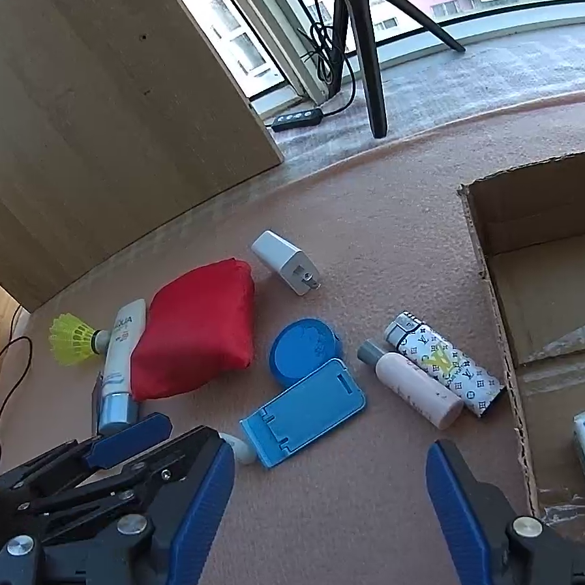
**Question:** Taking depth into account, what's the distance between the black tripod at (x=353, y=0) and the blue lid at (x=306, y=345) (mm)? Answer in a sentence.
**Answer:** Going straight from the black tripod at (x=353, y=0) to the blue lid at (x=306, y=345) covers 327 mm.

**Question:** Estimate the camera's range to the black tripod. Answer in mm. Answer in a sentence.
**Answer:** The distance between the lens and the black tripod is 277 mm.

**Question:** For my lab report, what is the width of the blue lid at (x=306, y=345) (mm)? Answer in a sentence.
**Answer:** The blue lid at (x=306, y=345) is roughly 50 mm across.

